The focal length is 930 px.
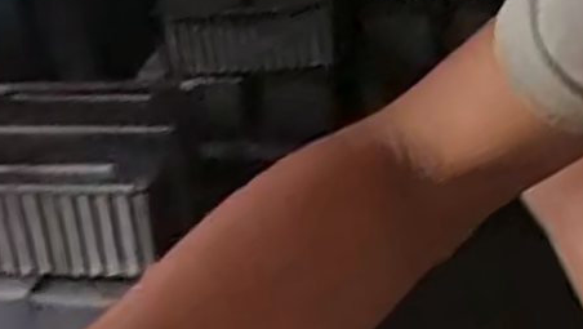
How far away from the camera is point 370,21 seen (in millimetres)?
1053

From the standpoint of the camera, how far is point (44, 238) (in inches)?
28.37

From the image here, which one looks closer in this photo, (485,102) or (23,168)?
(485,102)

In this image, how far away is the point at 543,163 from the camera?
1.207 feet

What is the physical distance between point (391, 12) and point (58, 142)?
441 mm

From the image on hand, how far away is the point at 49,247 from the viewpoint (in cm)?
72.6

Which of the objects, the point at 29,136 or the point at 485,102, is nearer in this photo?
the point at 485,102

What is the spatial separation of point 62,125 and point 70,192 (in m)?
0.10

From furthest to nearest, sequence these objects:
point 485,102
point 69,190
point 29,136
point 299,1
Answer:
point 299,1, point 29,136, point 69,190, point 485,102

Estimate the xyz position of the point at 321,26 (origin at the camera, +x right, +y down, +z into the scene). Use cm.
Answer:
(3.5, -16.1, 107.9)

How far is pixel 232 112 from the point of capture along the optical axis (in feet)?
3.57

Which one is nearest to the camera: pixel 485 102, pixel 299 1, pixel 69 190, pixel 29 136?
pixel 485 102

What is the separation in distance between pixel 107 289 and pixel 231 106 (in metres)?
0.41

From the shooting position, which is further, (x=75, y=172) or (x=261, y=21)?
(x=261, y=21)

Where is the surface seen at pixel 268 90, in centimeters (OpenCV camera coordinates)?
(-2.7, -8.8, 110.3)

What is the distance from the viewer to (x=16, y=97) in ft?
2.79

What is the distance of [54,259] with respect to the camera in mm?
733

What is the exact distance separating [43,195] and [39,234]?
41 mm

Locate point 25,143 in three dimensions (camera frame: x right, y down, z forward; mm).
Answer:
(-217, -17, 761)

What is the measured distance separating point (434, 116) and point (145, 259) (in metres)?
0.42

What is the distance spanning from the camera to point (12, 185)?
70.1cm

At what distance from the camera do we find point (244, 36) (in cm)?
106.7

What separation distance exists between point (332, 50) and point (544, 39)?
77.8cm
